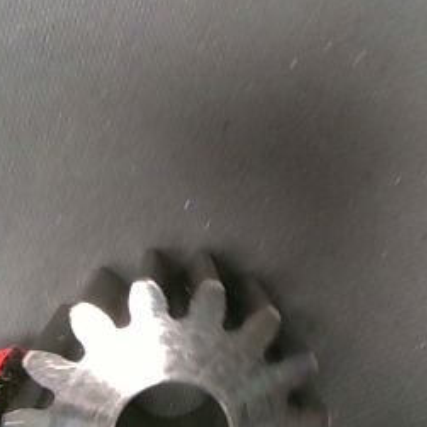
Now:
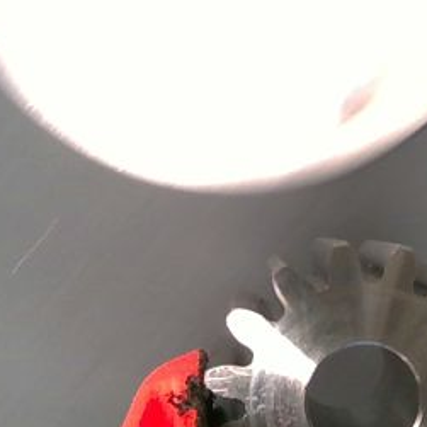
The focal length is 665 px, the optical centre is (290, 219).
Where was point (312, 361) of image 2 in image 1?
moved
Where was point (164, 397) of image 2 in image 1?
on the gripper
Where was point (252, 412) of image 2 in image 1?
moved
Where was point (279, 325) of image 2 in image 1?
moved
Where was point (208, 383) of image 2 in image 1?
on the gripper
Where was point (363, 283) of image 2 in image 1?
moved
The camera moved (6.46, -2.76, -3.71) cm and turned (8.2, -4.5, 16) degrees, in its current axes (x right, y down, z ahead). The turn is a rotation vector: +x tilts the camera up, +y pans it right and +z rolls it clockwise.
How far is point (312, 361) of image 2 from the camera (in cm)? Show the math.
Same point in image 1: it moved, so can't triangulate
Depth by eye ≈ 8.7 cm
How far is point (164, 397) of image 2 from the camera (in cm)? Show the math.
Same point in image 1: it moves with the camera, so can't triangulate
Depth by eye ≈ 8.6 cm
